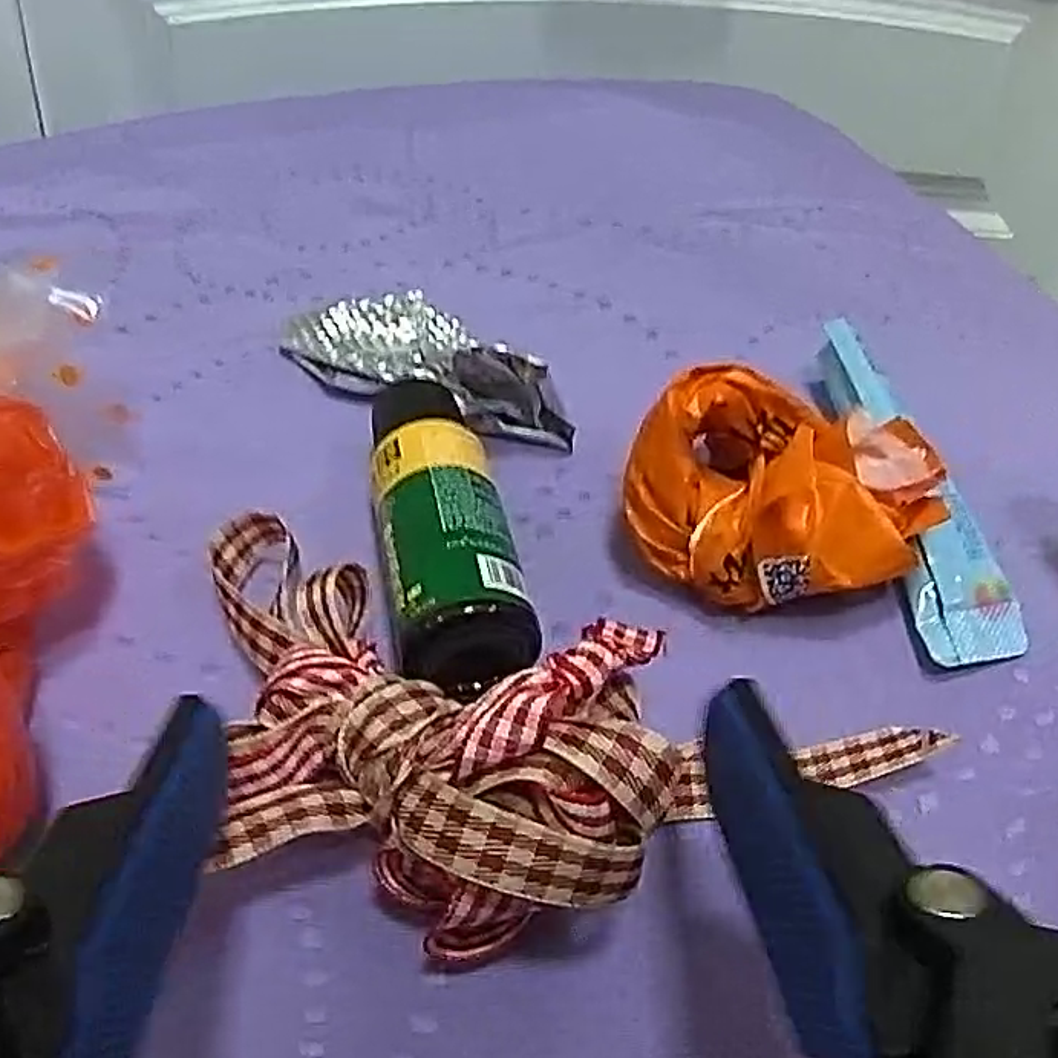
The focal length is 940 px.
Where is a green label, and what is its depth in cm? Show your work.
Location: (450, 536)
Endpoints: (385, 550), (508, 527)
Span in pixels = sqrt((508 - 385)^2 + (550 - 527)^2) = 125 px
Actual span: about 2.1 cm
Depth = focal length * actual span / span in pixels = 940 * 2.1 / 125 = 15.8 cm
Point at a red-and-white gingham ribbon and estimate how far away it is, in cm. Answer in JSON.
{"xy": [466, 781], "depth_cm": 11.4}
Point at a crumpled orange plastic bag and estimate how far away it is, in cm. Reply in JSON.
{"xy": [757, 506], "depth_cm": 15.6}
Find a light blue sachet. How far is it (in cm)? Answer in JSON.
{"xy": [969, 602], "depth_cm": 15.7}
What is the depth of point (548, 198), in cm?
30.1
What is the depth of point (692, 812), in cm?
13.2
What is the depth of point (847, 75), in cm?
56.1
